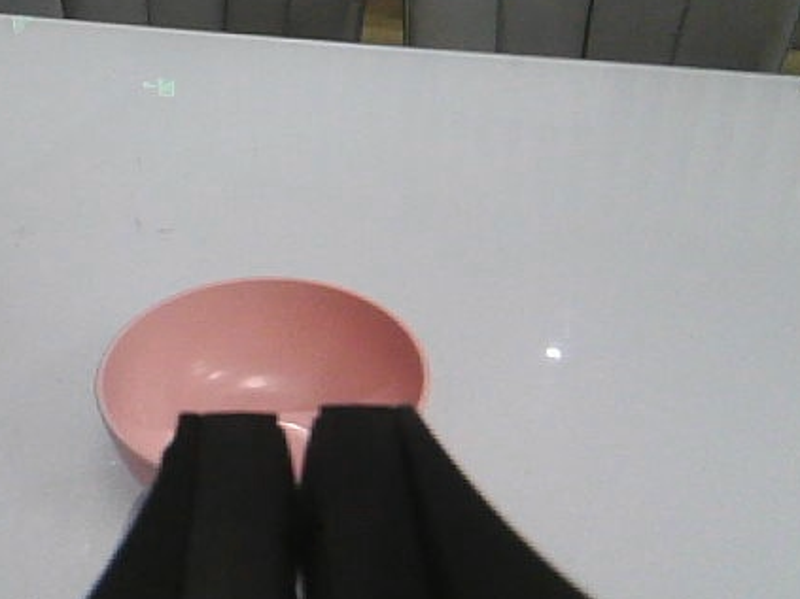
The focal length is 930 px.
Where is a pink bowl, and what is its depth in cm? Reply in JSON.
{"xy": [275, 346], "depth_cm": 43.5}
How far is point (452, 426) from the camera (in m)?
0.43
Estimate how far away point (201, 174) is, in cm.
66.9
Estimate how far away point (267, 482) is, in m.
0.10
